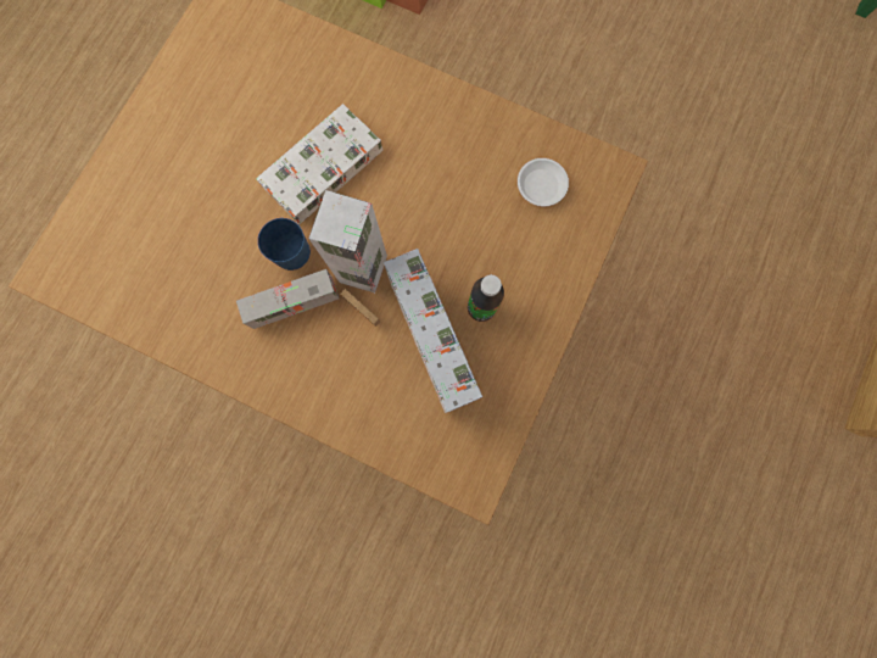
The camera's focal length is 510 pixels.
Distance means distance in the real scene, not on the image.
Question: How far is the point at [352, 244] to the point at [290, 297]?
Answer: 9.1 in.

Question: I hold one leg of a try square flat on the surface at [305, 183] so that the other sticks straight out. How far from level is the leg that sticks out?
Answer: 90°.

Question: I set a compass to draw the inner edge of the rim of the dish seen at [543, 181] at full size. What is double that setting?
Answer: 3.5 in.

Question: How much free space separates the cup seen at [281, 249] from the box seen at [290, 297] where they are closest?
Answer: 1.3 in.

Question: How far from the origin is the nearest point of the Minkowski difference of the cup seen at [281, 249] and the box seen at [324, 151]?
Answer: 0.7 in.

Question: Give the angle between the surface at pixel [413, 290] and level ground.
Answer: 0°.

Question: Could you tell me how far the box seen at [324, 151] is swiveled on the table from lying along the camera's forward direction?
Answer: 44°.

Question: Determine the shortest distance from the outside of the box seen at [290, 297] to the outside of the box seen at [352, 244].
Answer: 0.4 in.

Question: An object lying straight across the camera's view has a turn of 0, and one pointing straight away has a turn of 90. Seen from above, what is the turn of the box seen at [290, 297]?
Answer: 20°.

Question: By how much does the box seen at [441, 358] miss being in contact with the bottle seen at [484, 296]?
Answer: 2.1 in.

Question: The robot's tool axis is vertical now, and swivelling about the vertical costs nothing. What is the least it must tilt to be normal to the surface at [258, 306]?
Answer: 0°.

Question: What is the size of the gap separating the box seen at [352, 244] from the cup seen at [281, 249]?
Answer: 2.6 in.

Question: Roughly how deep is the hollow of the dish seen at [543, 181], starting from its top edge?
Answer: 0.6 in.

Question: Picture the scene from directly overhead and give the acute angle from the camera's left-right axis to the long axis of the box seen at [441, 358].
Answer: 67°.

